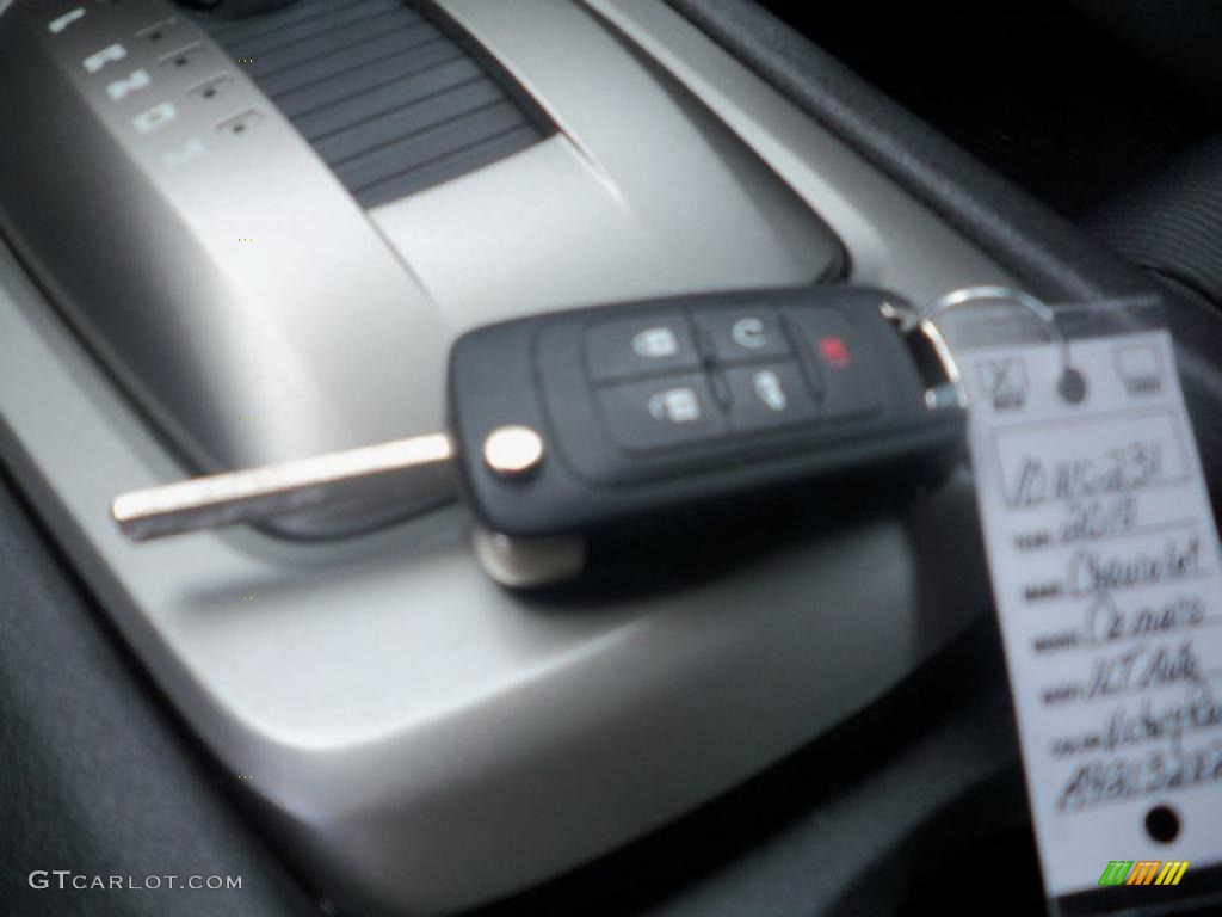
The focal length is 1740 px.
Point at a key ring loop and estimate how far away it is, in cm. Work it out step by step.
Location: (1031, 305)
Endpoints: (955, 290), (1085, 377)
Size in pixels = sqrt((1085 - 955)^2 + (377 - 290)^2) = 156 px
Actual size ≈ 2.6 cm
Distance = focal length * actual size / size in pixels = 1740 * 2.6 / 156 = 29.0 cm
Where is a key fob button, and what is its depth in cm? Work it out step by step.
Location: (661, 412)
Endpoints: (603, 413), (720, 411)
Size in pixels = sqrt((720 - 603)^2 + (413 - 411)^2) = 117 px
Actual size ≈ 1.7 cm
Distance = focal length * actual size / size in pixels = 1740 * 1.7 / 117 = 25.3 cm
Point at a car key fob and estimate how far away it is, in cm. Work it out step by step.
Location: (630, 422)
Endpoints: (111, 508), (949, 367)
Size in pixels = sqrt((949 - 111)^2 + (508 - 367)^2) = 850 px
Actual size ≈ 12.3 cm
Distance = focal length * actual size / size in pixels = 1740 * 12.3 / 850 = 25.2 cm
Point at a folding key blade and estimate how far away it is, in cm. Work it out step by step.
Location: (291, 490)
Endpoints: (112, 516), (452, 457)
Size in pixels = sqrt((452 - 112)^2 + (516 - 457)^2) = 345 px
Actual size ≈ 4.9 cm
Distance = focal length * actual size / size in pixels = 1740 * 4.9 / 345 = 24.7 cm
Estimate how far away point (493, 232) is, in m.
0.285
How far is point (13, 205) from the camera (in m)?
0.299
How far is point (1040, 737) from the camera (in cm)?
27.2
